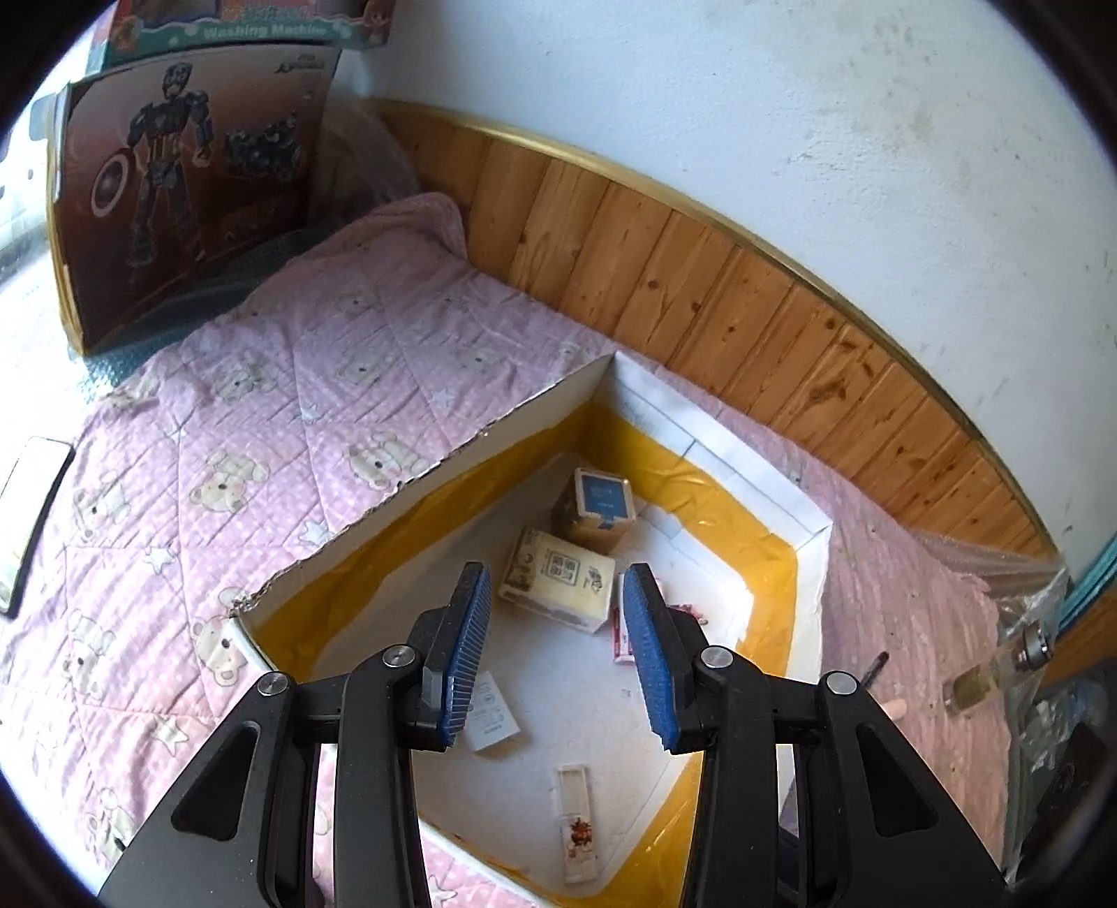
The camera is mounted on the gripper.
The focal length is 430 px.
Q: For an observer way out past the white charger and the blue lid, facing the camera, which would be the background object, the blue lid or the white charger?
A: the white charger
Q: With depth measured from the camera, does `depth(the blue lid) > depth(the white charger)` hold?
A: yes
